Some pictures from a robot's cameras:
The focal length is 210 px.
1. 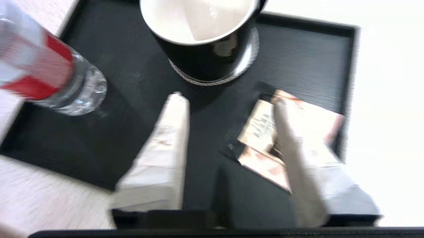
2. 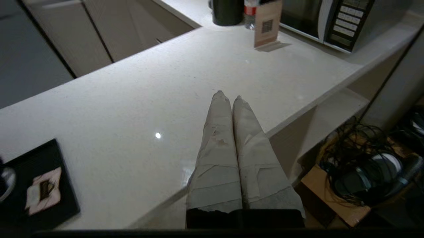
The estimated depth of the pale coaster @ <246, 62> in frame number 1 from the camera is 9 in.
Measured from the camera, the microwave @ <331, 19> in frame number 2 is 27 in away.
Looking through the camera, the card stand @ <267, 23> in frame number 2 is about 29 in away.
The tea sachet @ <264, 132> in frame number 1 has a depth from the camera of 8 in.
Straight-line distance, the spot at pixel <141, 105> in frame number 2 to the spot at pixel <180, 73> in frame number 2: 7 in.
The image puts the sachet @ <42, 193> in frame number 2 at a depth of 18 in.
